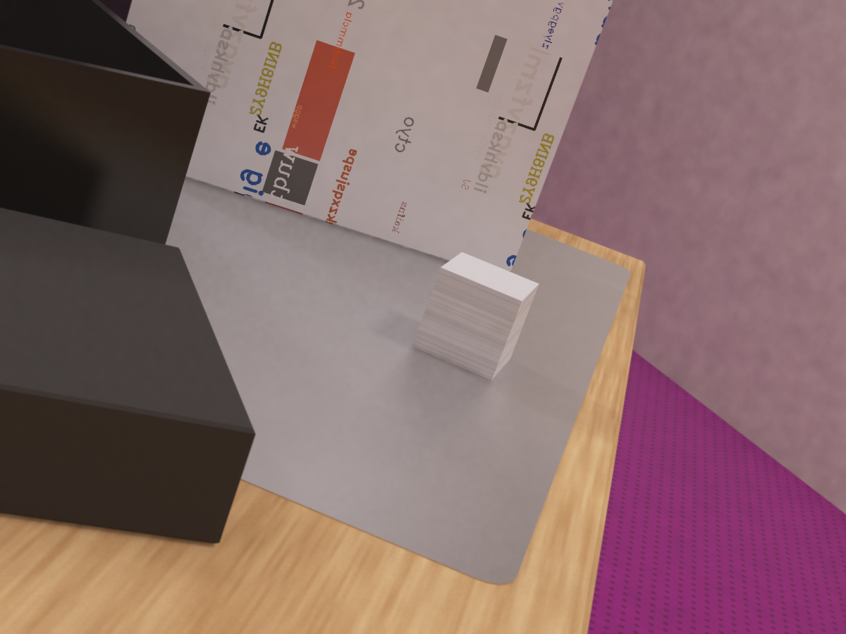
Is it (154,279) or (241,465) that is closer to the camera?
(241,465)

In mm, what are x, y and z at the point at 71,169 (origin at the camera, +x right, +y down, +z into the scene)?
(-100, -42, 417)

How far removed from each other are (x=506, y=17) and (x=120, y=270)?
0.804 ft

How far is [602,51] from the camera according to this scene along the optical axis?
13.635 feet

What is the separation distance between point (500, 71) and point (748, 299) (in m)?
3.101

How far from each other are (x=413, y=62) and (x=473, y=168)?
49 mm

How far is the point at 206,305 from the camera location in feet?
1.505

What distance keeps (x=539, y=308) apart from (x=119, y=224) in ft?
0.667

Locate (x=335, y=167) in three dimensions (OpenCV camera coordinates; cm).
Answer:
(-3.5, -6.0, 58.6)

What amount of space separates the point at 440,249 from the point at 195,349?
264 mm

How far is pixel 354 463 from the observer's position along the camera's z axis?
0.386 metres

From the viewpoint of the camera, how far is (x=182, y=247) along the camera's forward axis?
503 millimetres

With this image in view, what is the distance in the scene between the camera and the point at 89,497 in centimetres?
30.7

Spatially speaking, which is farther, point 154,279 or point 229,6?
point 229,6

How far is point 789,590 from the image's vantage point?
2759 mm

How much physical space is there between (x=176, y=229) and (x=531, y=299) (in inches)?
5.04

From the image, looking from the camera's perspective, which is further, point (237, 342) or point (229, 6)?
point (229, 6)

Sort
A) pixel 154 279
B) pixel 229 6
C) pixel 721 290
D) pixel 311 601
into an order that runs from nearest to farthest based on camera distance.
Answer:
pixel 311 601, pixel 154 279, pixel 229 6, pixel 721 290

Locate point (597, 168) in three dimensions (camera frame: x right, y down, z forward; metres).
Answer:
(0.487, -0.415, 4.114)

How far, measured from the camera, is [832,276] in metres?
3.372

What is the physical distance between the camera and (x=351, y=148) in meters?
0.584

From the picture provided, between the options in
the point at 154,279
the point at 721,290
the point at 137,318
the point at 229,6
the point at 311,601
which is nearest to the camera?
the point at 311,601

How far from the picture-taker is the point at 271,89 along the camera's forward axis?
57.5 centimetres
